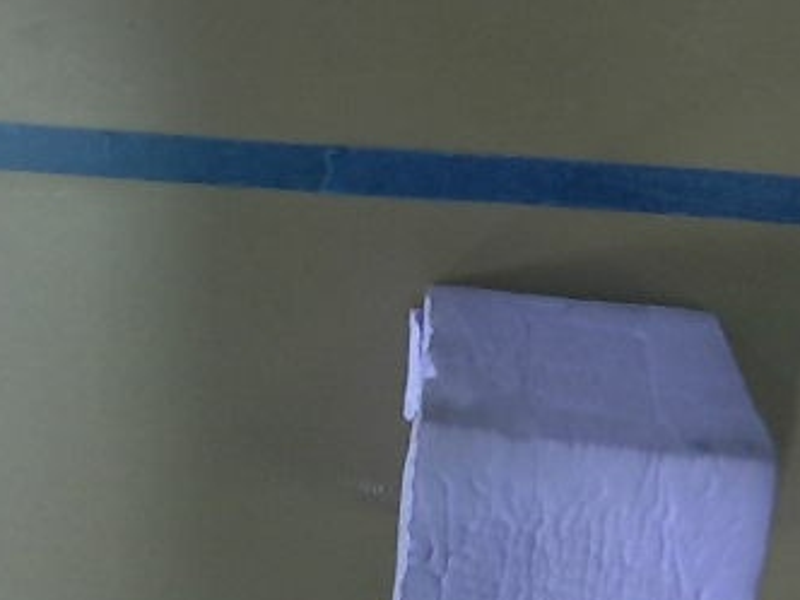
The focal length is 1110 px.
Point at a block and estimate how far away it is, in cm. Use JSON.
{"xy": [591, 468], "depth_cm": 17.6}
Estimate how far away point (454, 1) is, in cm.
21.1
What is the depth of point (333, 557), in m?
0.25
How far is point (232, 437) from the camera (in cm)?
24.3
